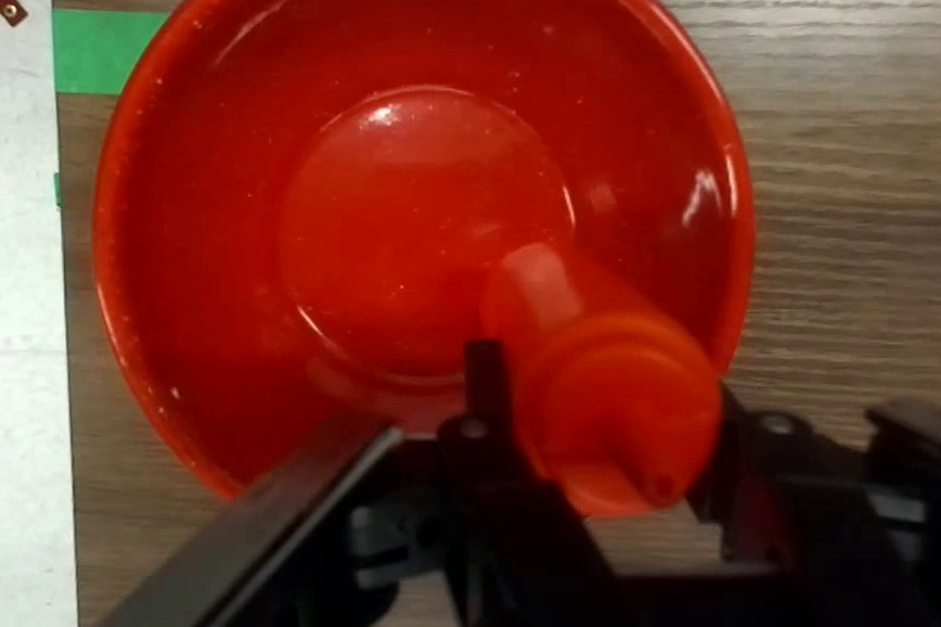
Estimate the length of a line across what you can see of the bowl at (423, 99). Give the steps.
Real size ≈ 15.3 cm
Edge pixels: (95, 252), (722, 95)
Size in the image = √((722 − 95)² + (252 − 95)²) = 646 px
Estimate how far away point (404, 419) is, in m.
0.236
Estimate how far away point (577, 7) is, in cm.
19.2
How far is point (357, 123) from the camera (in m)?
0.238
